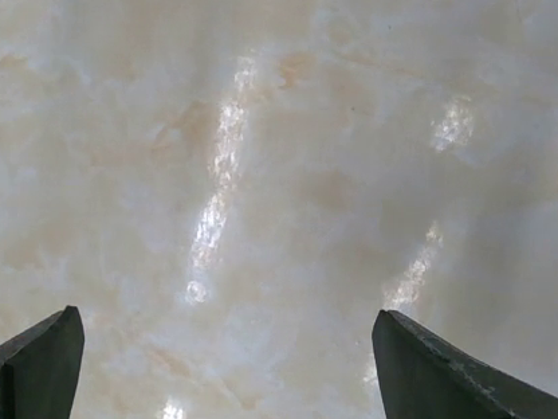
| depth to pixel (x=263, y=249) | 24.5 cm |
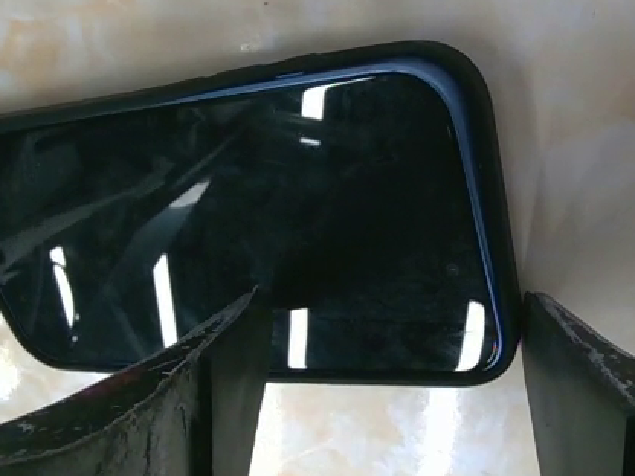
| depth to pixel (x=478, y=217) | 13.3 cm |
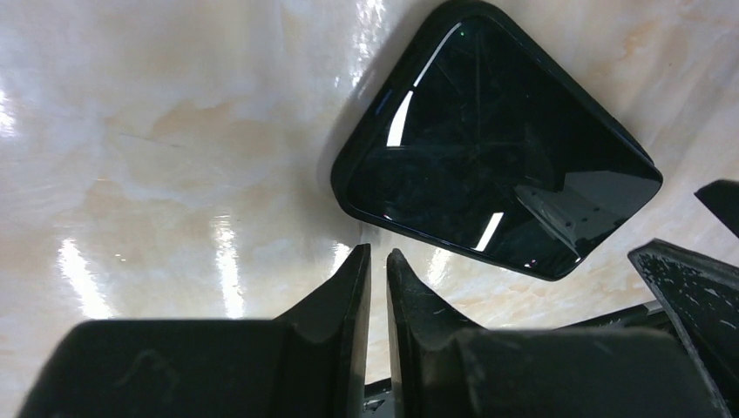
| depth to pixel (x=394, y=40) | 10.6 cm |
